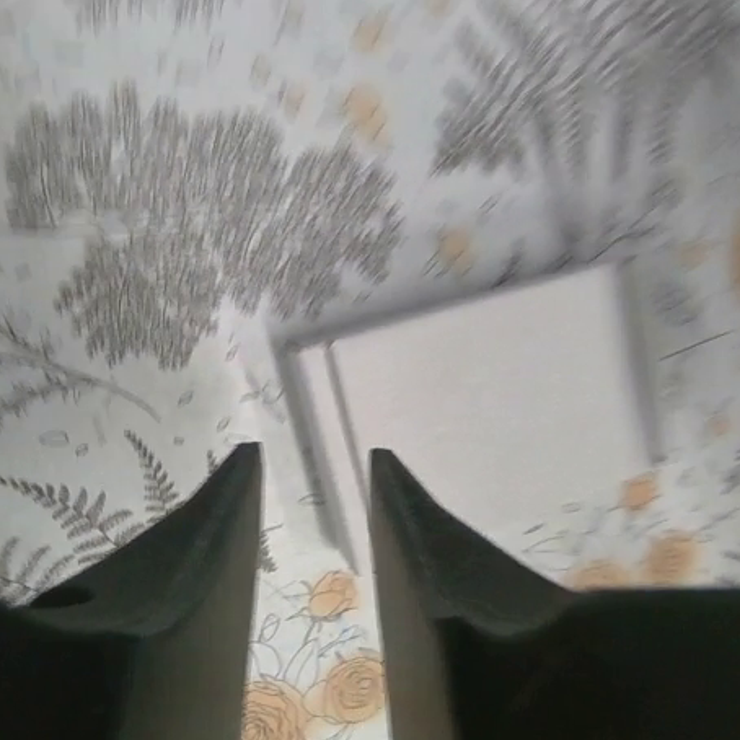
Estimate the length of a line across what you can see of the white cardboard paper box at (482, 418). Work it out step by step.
Physical size: about 13.1 cm
Endpoints: (315, 463), (644, 376)
Size in the image = sqrt((644 - 315)^2 + (463 - 376)^2) = 340 px
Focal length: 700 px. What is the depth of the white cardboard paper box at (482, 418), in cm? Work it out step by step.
Depth = focal length * physical size / size in the image = 700 * 13.1 / 340 = 27.0 cm
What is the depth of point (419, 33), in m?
0.249
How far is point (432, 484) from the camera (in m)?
0.244
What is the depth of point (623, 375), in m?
0.262
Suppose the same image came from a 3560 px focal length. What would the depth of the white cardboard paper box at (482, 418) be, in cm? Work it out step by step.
Depth = focal length * physical size / size in the image = 3560 * 13.1 / 340 = 137.2 cm
